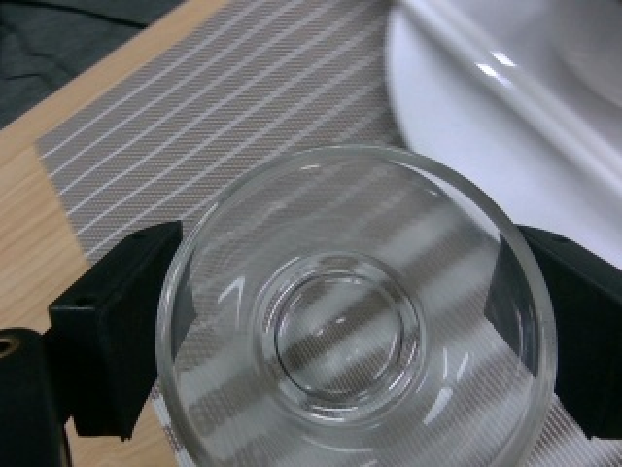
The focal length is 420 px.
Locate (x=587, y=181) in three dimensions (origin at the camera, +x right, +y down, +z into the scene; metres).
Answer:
(0.102, -0.019, 0.156)

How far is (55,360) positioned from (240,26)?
19.6 cm

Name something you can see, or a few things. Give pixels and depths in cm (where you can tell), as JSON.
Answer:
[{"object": "clear glass", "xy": [356, 312]}, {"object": "plate", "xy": [512, 146], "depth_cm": 16.7}]

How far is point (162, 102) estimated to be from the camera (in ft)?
0.70

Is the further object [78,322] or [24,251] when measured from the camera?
[24,251]

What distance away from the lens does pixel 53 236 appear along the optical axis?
0.20m

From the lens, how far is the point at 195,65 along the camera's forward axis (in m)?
0.21

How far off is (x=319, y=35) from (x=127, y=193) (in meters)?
0.12

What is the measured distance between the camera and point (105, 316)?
0.217 ft

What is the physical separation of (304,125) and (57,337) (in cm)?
14.9

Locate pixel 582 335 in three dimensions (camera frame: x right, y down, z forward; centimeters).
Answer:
(4.9, 1.8, 7.6)

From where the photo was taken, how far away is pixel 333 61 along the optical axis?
20.0 cm

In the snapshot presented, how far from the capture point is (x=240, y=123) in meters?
0.20

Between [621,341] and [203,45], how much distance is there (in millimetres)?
216

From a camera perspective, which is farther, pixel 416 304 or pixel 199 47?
pixel 199 47

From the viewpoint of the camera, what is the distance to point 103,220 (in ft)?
0.66

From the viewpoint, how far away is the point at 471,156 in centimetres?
16.7

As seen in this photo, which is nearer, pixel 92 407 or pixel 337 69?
pixel 92 407
